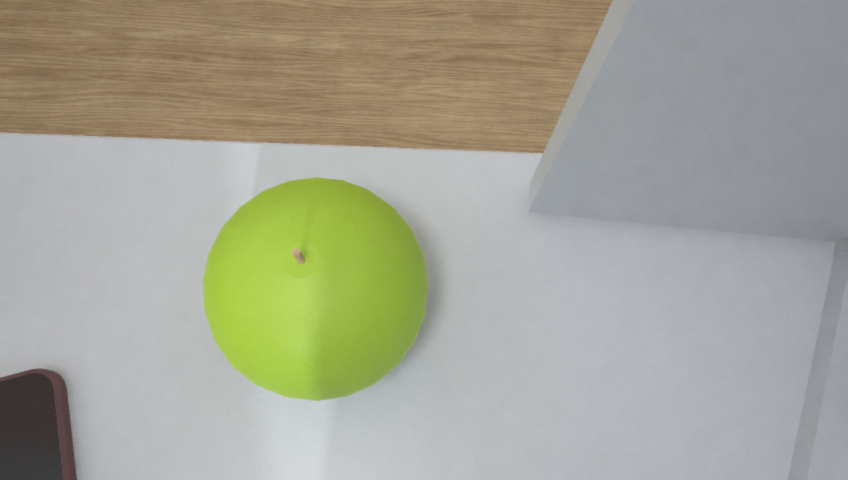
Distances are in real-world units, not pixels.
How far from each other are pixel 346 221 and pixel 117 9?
3.442ft

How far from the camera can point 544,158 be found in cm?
25.6

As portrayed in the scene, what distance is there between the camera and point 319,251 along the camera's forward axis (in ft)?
0.67

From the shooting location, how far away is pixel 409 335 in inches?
8.79

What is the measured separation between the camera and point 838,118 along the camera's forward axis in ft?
0.62

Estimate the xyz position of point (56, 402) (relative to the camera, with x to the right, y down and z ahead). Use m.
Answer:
(-0.149, 0.066, 0.255)

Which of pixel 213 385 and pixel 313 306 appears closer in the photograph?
pixel 313 306

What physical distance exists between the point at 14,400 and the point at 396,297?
169 mm

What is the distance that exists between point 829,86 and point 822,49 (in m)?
0.02

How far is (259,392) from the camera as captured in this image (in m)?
0.27

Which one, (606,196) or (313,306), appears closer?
(313,306)

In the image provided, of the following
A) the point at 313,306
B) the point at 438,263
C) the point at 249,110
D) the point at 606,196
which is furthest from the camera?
the point at 249,110

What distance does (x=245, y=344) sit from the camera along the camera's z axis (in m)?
0.21

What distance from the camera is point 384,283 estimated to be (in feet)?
0.68

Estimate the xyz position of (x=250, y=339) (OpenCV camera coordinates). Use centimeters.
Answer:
(-5.7, 3.2, 20.5)

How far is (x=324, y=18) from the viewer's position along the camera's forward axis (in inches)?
41.60

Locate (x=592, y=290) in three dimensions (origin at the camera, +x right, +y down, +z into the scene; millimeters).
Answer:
(75, 23, 280)

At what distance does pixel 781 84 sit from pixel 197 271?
23.4 centimetres

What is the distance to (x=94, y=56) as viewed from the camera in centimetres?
102.8

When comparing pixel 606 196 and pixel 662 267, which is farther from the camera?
pixel 662 267

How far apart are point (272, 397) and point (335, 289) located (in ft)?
0.29

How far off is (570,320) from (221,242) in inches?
5.94

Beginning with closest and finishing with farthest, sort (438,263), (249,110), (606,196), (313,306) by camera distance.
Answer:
(313,306), (606,196), (438,263), (249,110)
